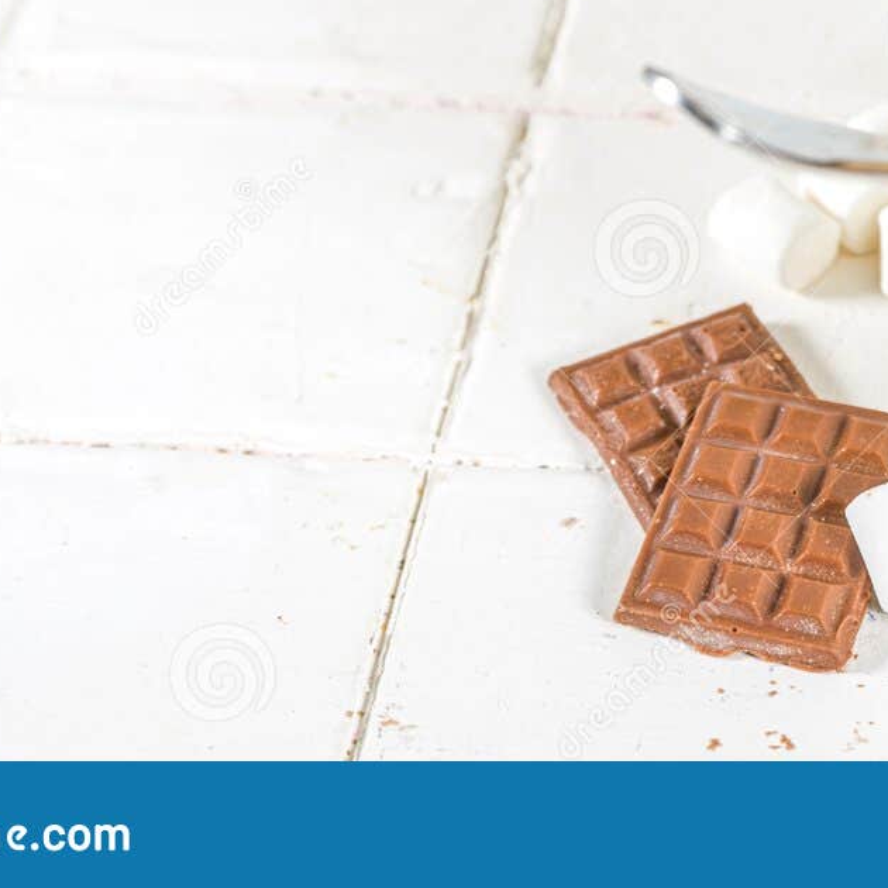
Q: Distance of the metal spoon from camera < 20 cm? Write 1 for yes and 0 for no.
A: 0
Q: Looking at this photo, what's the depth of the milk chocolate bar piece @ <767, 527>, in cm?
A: 46.6
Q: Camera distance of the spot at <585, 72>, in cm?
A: 55.5
